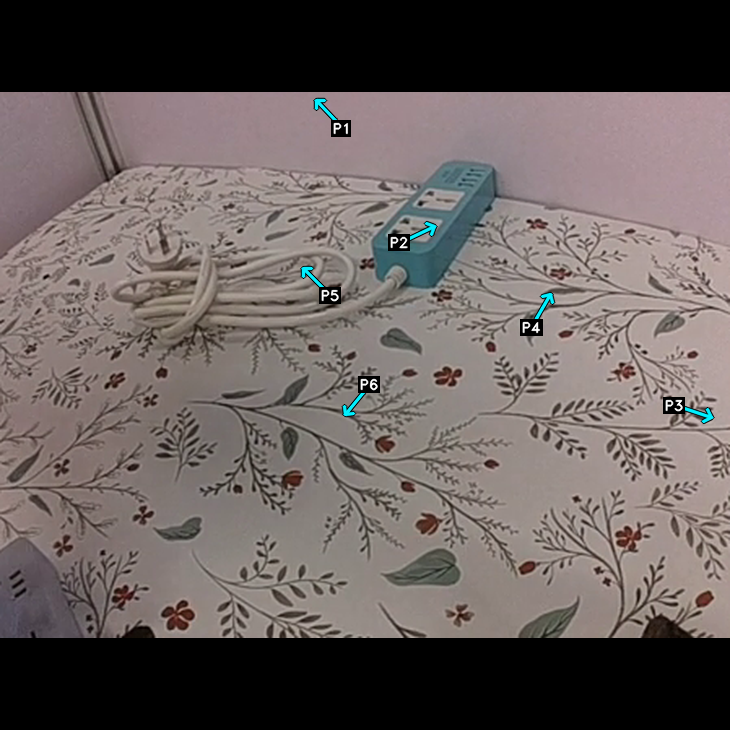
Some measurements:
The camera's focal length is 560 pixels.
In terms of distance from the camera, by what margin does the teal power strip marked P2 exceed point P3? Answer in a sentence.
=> The camera's distance to the teal power strip marked P2 is greater than its distance to point P3 by 0.131 m.
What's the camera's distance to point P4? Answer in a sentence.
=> Judging by eye, point P4 is 0.370 m from the camera.
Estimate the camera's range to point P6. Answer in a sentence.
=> The distance between the lens and point P6 is 0.318 m.
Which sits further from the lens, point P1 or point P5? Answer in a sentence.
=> Of the pair point P5 and point P1, the one farther out is point P1.
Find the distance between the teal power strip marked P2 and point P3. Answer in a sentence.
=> The direct distance between the teal power strip marked P2 and point P3 works out to 0.235 m.
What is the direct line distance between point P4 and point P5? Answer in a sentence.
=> The vector from point P4 to point P5 has a length of 0.195 m.
